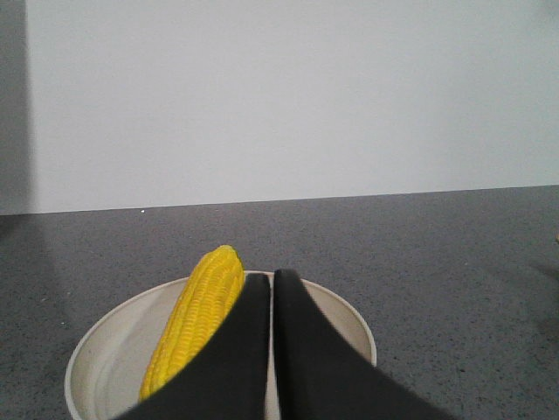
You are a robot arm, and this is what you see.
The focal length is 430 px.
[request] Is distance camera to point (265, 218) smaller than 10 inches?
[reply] nope
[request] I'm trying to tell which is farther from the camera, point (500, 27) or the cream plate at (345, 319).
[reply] point (500, 27)
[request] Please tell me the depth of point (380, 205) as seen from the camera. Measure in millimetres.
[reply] about 611 millimetres
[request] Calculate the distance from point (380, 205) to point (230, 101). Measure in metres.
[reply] about 0.26 metres
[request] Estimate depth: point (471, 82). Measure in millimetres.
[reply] about 641 millimetres
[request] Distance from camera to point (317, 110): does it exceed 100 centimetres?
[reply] nope
